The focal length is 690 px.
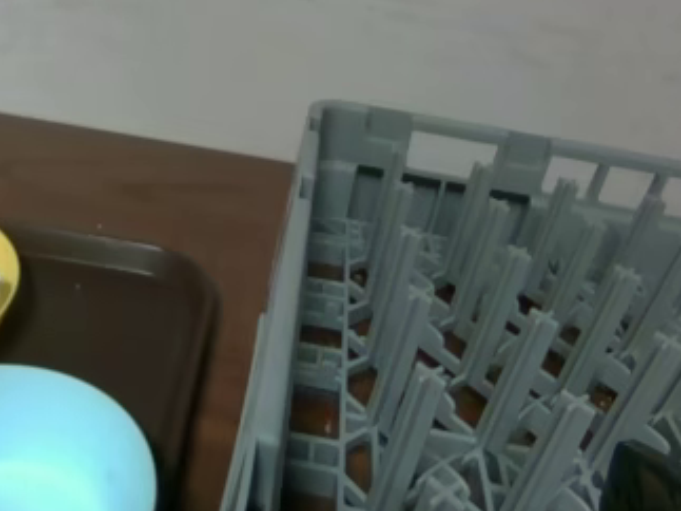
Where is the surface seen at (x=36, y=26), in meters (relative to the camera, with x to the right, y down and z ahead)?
(-0.252, -0.191, 0.541)

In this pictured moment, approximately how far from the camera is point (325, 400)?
13.67 inches

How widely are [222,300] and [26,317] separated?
0.376 ft

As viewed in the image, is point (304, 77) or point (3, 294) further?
point (304, 77)

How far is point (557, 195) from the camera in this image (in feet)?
1.53

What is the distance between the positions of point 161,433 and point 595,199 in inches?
13.35

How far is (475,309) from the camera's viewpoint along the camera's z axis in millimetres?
422

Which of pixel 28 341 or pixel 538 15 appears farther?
pixel 538 15

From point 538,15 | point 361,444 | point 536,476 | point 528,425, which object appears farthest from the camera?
point 538,15

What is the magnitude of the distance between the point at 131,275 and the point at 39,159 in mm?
175

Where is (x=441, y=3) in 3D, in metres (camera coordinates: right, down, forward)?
(0.076, -0.194, 0.541)

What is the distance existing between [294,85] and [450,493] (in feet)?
1.40

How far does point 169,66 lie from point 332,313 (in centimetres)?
28.4

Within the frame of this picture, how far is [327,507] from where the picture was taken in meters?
0.29

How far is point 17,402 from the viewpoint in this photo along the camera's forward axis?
0.26 metres

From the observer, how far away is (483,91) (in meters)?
0.57

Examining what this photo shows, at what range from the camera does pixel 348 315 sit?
404 millimetres

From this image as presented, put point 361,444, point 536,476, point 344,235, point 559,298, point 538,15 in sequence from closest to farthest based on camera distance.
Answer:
point 536,476, point 361,444, point 559,298, point 344,235, point 538,15

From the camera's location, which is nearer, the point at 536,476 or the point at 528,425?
the point at 536,476

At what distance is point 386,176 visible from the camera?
1.588 ft

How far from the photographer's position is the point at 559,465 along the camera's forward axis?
0.26 meters

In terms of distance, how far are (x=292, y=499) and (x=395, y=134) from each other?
0.884 feet

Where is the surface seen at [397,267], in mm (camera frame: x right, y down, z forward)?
(27, 6, 344)
